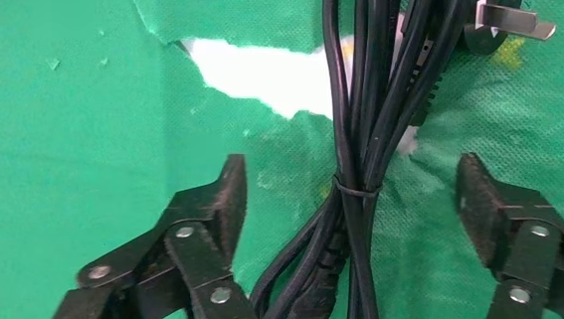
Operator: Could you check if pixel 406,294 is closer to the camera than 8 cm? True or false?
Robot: false
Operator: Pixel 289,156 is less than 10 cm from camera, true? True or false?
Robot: false
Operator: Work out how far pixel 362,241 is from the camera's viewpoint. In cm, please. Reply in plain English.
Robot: Its depth is about 15.6 cm.
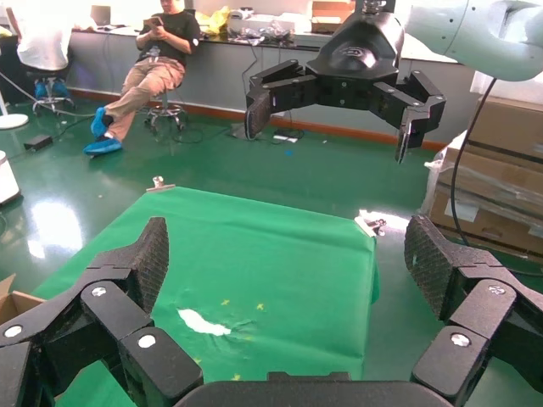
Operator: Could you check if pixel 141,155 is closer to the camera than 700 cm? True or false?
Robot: true
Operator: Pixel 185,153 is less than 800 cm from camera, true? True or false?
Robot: true
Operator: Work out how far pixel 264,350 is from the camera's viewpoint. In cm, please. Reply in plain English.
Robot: Its depth is about 56.9 cm.
